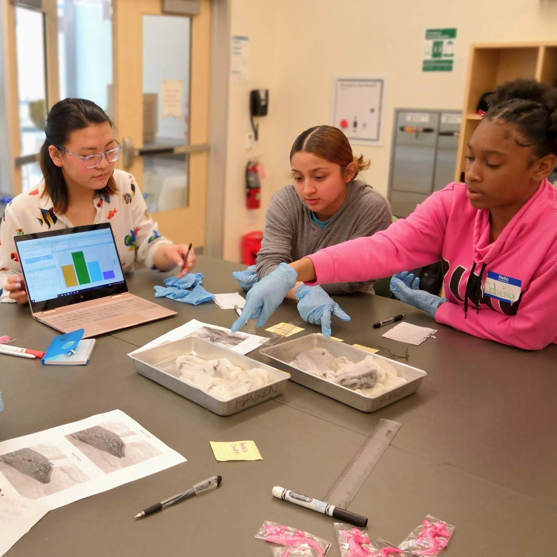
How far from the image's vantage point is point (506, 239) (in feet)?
5.15

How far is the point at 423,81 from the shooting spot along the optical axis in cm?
372

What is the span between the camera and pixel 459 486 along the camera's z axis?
3.31ft

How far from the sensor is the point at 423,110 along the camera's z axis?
3740 mm

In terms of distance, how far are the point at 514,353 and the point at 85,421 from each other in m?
1.06

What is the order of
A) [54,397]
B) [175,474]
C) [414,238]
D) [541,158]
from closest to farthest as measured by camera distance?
[175,474]
[54,397]
[541,158]
[414,238]

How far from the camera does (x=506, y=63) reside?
3.38 m

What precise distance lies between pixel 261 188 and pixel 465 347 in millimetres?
3151

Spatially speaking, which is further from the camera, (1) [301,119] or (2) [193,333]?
(1) [301,119]

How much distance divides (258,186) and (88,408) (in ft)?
11.0

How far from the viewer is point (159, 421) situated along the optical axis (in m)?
1.16

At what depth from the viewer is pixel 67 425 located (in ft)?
3.72

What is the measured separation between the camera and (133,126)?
147 inches

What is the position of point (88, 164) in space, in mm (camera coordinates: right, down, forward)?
(-585, -351, 1860)

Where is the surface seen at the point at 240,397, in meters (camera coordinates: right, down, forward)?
(-0.08, 0.24, 1.19)

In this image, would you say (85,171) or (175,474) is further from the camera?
(85,171)

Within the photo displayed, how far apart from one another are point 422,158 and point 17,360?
9.84 ft

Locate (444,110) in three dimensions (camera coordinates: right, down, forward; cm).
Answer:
(101, -102, 365)

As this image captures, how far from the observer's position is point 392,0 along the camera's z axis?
147 inches

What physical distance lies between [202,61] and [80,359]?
3155mm

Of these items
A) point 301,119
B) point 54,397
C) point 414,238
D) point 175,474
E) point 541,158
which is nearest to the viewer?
point 175,474

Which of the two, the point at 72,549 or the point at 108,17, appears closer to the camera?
the point at 72,549

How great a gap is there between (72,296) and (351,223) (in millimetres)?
937
